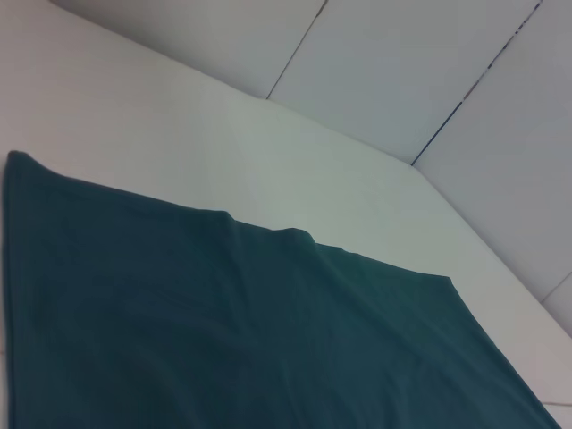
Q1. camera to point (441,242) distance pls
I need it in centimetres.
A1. Somewhere near 82.9 cm.

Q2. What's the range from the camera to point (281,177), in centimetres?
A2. Roughly 67.9 cm from the viewpoint.

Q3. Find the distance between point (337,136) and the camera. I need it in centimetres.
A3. Its depth is about 97.7 cm.

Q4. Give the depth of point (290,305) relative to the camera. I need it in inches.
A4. The depth is 17.9 in.

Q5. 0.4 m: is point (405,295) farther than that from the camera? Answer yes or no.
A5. yes

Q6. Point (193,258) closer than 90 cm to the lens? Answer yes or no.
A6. yes

